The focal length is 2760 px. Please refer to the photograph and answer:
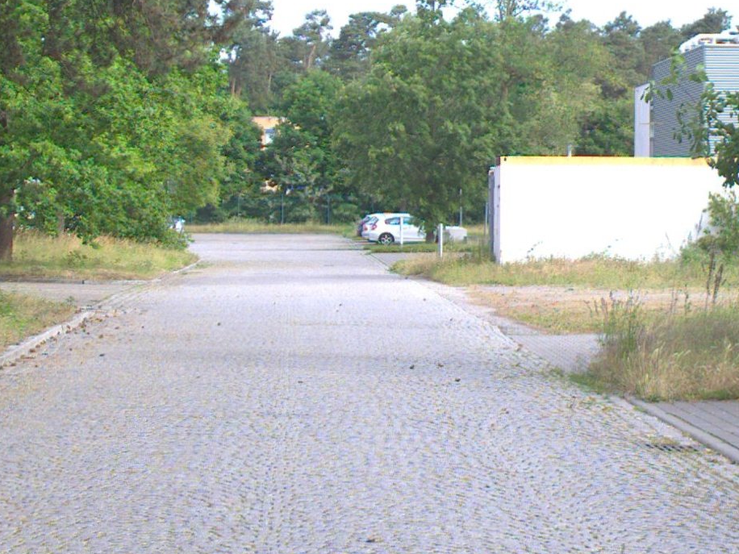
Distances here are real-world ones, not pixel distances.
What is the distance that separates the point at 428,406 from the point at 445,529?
346 inches

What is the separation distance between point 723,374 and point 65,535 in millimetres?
12423

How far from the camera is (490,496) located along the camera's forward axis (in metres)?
15.2

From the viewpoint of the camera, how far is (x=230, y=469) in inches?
644

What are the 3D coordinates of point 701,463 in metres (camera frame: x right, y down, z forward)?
(2.14, 1.19, 17.86)

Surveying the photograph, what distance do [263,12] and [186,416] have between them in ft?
79.3

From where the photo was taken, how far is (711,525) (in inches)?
557

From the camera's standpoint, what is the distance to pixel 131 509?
559 inches

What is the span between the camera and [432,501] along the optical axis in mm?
14872

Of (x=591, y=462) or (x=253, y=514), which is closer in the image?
(x=253, y=514)

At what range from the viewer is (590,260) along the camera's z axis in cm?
6034

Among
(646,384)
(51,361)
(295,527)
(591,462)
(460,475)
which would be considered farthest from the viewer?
(51,361)

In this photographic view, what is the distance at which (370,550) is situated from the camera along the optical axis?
12389mm

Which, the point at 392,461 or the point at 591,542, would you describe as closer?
the point at 591,542

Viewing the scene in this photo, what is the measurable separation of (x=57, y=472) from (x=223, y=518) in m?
2.87

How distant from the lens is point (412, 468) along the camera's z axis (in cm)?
1660

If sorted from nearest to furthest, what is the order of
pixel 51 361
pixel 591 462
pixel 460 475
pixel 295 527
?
1. pixel 295 527
2. pixel 460 475
3. pixel 591 462
4. pixel 51 361

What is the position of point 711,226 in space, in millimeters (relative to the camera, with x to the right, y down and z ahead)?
(7818, -1152, 63099)

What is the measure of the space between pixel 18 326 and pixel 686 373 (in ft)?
32.9

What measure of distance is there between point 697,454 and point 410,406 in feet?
13.2

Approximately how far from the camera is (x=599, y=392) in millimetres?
25279

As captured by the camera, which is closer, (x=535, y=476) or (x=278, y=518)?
(x=278, y=518)

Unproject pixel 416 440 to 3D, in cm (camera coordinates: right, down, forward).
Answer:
(32, 111, 1890)
